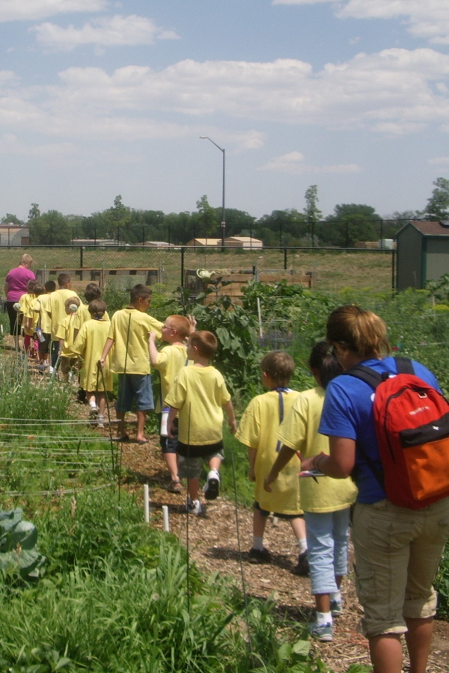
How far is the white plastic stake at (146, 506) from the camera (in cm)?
442.2
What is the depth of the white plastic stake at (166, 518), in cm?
447.3
